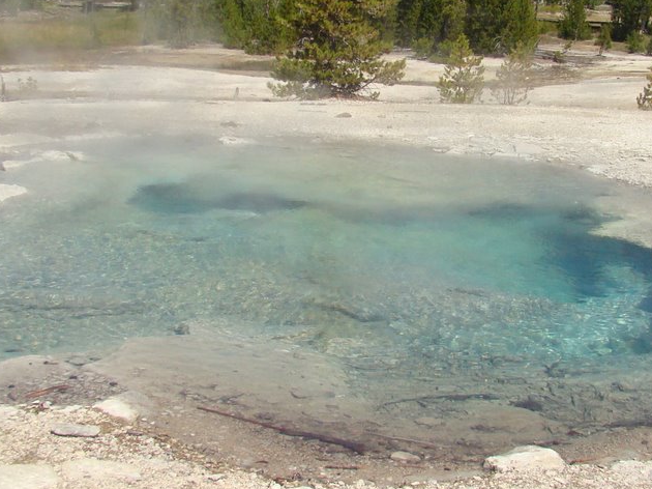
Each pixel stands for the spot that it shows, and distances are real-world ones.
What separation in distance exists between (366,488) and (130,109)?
11.2 metres

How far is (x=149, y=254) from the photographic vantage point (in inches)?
271

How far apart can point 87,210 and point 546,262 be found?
4.26 m

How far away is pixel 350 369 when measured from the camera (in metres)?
4.81

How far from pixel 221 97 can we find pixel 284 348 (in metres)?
12.7

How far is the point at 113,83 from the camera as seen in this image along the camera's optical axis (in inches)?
770

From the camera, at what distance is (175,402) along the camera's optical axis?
4.26 meters

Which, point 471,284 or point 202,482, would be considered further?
point 471,284

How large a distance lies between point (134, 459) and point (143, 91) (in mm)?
15423

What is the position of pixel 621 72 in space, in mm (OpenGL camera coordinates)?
(9003, 5247, -24952)

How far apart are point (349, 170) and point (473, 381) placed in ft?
17.8

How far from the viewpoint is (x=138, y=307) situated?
5762 millimetres

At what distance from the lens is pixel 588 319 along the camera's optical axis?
562 cm

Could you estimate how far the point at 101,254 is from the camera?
686 cm

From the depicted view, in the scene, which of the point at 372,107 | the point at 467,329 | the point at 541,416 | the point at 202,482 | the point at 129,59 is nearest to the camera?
the point at 202,482

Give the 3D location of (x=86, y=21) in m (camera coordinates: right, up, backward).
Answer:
(-11.21, 10.48, -39.98)

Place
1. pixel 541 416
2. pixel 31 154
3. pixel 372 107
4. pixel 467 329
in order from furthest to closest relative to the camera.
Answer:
pixel 372 107, pixel 31 154, pixel 467 329, pixel 541 416

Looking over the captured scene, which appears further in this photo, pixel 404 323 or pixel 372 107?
pixel 372 107

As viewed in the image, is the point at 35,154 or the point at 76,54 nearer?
the point at 35,154

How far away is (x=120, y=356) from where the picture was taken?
489 centimetres

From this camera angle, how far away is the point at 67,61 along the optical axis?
82.3 feet

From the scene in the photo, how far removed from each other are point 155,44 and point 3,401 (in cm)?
2987

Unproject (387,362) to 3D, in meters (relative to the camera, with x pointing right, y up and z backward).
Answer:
(0.36, -0.68, -4.93)
